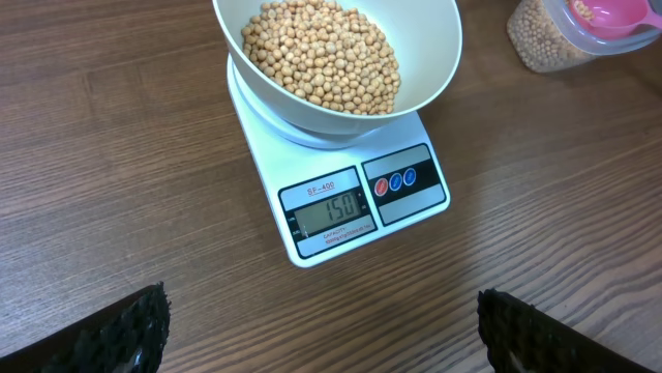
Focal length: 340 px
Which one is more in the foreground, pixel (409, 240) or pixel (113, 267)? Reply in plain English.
Between pixel (409, 240) and pixel (113, 267), the one more in the foreground is pixel (113, 267).
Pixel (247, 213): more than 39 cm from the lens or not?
No.
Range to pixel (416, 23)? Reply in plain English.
The estimated depth of pixel (416, 23) from the camera is 26.5 cm.
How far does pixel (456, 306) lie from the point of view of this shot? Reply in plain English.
Looking through the camera, pixel (456, 306) is about 28.7 cm away.
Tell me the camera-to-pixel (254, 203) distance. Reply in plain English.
The camera sees pixel (254, 203) at a depth of 26.7 cm.
